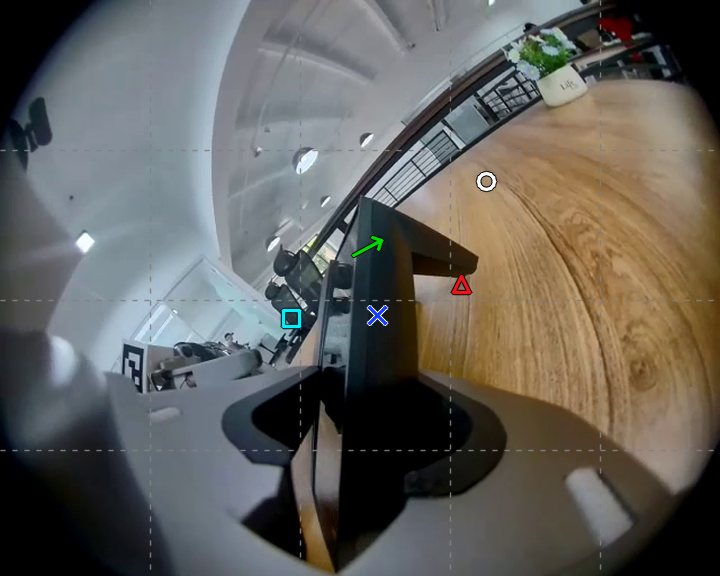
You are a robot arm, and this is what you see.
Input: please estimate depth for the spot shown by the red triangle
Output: 15.7 cm.
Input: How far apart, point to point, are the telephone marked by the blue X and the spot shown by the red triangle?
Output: 13.8 cm.
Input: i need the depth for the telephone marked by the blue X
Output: 5.8 cm.
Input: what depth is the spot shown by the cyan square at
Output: 210.8 cm.
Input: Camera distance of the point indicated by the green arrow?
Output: 6.9 cm.
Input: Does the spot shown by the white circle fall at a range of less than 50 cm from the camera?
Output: Yep.
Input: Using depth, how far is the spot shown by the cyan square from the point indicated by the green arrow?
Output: 228.3 cm.
